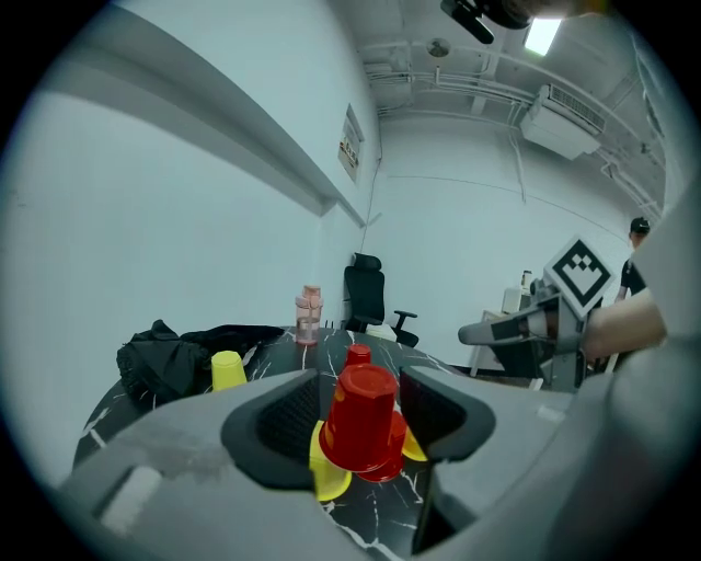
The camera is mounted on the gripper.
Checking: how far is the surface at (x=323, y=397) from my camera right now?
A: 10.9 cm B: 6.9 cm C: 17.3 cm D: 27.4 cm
D
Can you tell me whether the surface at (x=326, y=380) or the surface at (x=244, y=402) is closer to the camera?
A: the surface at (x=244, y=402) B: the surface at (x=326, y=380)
A
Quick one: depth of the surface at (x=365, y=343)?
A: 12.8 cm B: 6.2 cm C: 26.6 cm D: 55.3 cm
D
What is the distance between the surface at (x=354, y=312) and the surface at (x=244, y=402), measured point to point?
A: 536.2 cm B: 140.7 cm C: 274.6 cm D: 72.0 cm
B
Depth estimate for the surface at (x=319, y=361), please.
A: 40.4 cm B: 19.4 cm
A
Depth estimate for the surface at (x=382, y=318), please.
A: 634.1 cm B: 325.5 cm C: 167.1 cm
C
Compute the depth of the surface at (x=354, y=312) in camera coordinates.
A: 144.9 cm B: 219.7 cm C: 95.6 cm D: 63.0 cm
A
